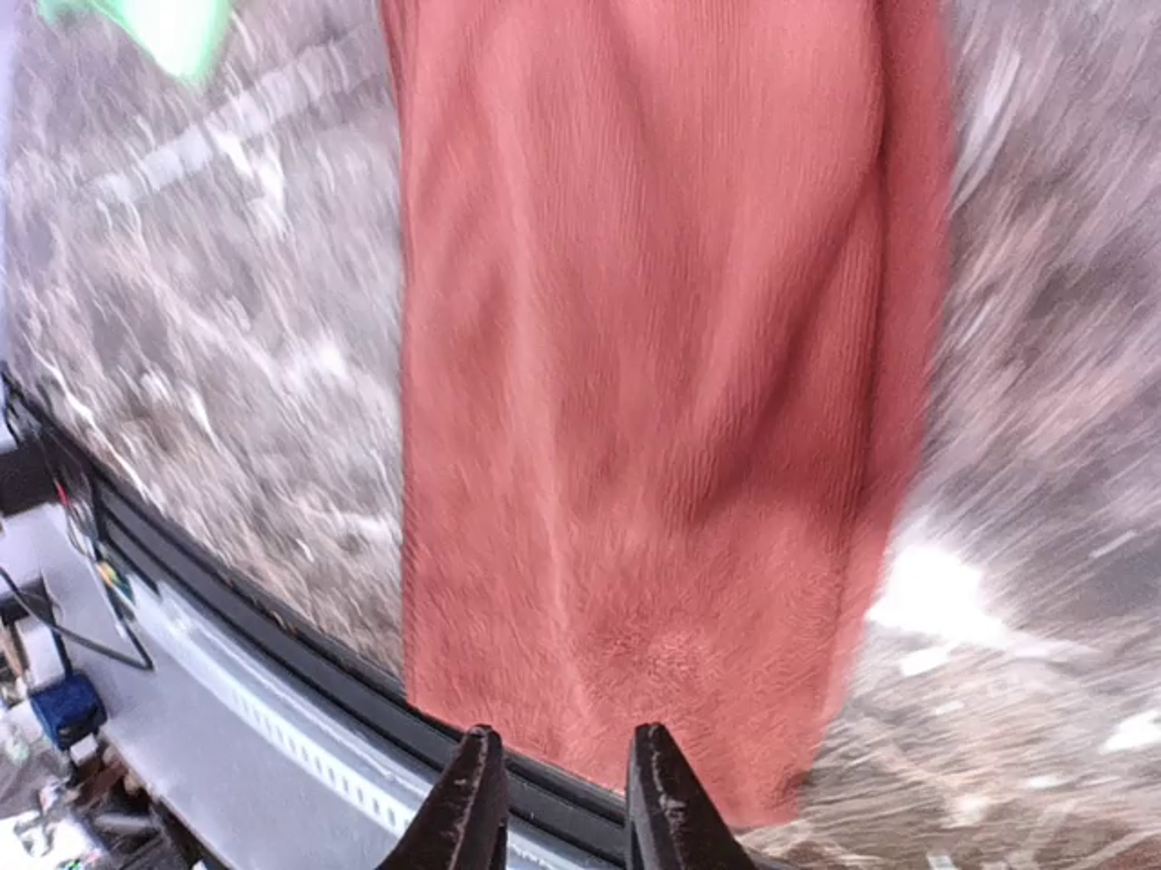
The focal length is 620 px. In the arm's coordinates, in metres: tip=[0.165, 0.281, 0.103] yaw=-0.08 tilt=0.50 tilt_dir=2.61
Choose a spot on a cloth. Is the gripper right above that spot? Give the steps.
Cloth: at (675, 207)
Spot straight below the gripper: (699, 560)
Gap right in the image ≈ -0.009 m
Gap up in the image ≈ 0.094 m
Image right, in the arm's axes = (cos(yaw), sin(yaw)) = (cos(-0.08), sin(-0.08)) = (0.997, -0.080)
Image up, in the arm's axes = (-sin(yaw), cos(yaw)) = (0.080, 0.997)
Move = gap right * image right + gap up * image up = -0.009 * (0.997, -0.080) + 0.094 * (0.080, 0.997) = (-0.001, 0.094) m
New position = tip + move = (0.165, 0.281) + (-0.001, 0.094) = (0.164, 0.375) m
Length of the move = sqrt((-0.001)^2 + 0.094^2) = 0.094 m
Lined up (within 0.02 m)? 0.094 >= 0.02, so no
